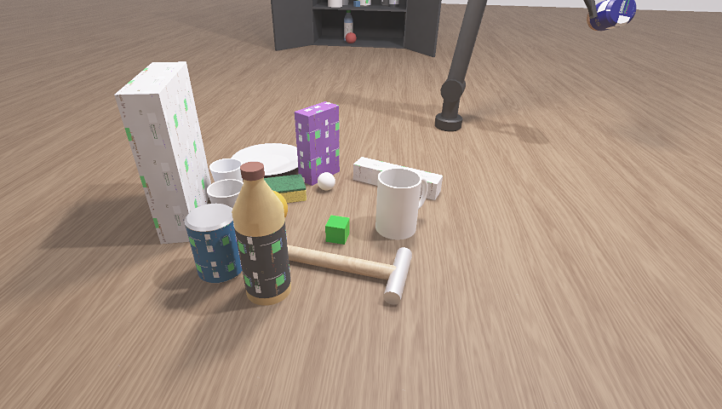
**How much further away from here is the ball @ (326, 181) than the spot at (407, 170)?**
121 millimeters

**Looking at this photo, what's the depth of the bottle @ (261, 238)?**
531 millimeters

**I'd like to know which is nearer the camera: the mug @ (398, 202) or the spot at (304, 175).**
The mug @ (398, 202)

